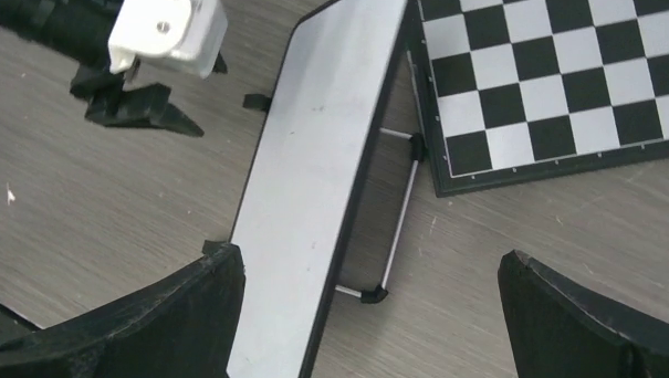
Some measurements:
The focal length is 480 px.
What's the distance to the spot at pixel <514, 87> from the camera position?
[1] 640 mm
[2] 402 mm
[2]

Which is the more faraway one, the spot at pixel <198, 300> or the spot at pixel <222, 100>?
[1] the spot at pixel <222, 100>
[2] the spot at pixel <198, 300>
[1]

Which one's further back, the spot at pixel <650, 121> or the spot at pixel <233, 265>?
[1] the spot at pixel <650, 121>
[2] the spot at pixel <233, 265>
[1]

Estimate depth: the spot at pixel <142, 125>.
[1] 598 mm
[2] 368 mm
[2]

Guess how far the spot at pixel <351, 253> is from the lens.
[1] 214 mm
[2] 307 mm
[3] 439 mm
[3]

